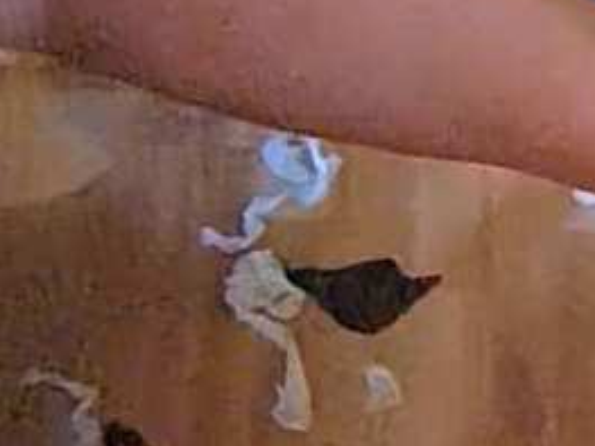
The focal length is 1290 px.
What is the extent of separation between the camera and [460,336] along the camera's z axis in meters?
0.71

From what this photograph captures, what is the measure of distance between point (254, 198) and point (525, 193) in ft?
0.51

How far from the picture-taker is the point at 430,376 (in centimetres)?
70.9

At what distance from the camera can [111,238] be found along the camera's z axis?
0.75 m

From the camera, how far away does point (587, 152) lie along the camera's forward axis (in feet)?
1.14

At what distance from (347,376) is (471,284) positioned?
0.283 feet

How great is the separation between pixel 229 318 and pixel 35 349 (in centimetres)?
10.7

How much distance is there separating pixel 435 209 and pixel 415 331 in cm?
7.1

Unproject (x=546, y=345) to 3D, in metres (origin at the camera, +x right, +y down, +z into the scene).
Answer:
(0.135, 0.067, 0.693)

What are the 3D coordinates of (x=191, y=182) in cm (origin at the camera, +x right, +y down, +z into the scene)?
(-6.1, -2.4, 75.7)

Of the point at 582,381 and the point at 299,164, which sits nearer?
the point at 582,381

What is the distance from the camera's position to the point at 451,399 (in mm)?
700

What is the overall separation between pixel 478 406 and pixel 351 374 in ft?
0.24

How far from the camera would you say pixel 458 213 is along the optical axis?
0.73 meters

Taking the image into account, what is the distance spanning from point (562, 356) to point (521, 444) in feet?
0.17

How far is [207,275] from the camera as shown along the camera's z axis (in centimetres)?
74.5

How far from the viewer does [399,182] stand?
0.74m

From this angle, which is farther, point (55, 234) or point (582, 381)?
point (55, 234)

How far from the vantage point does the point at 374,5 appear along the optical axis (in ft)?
1.11

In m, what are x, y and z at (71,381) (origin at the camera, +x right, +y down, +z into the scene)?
(-0.124, 0.087, 0.733)
